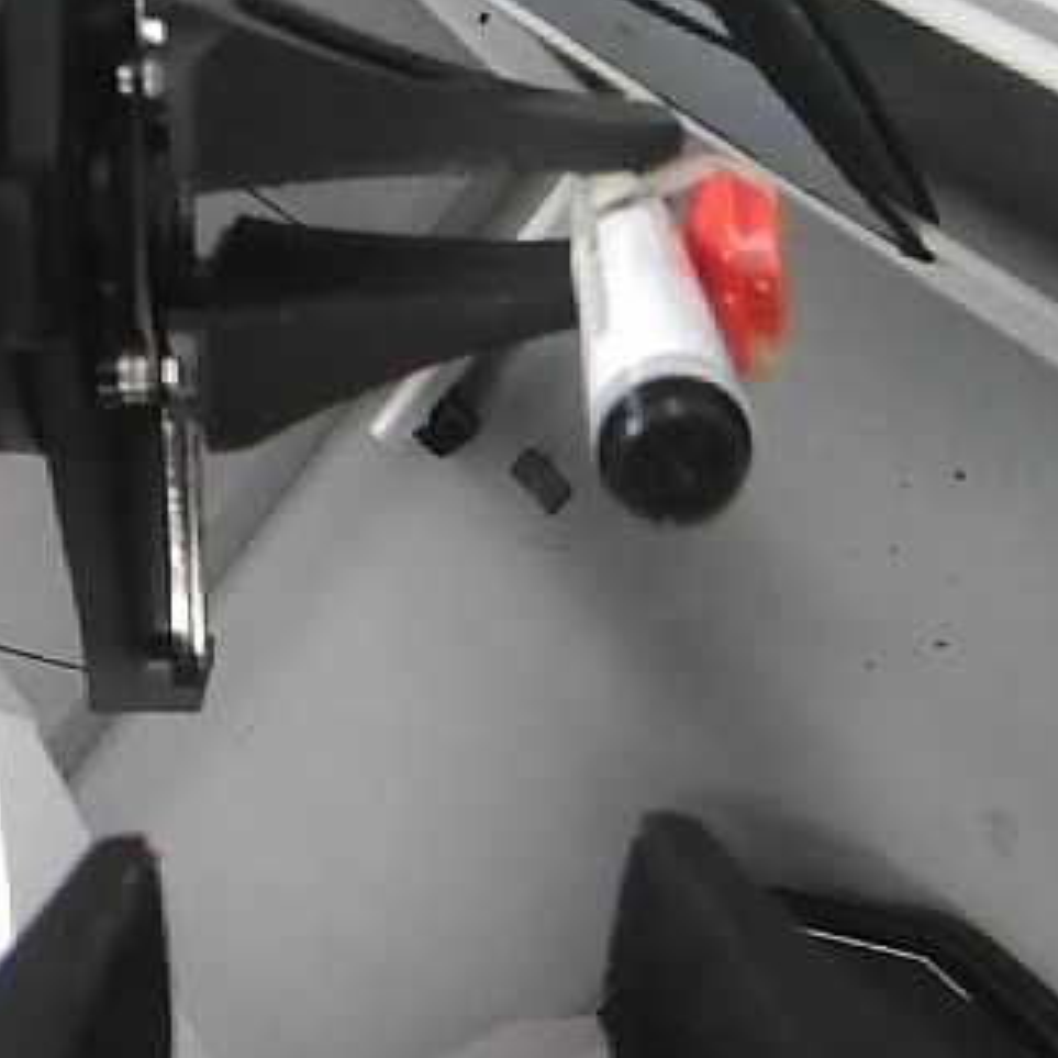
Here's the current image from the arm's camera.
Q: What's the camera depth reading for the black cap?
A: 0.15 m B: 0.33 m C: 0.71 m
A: A: 0.15 m
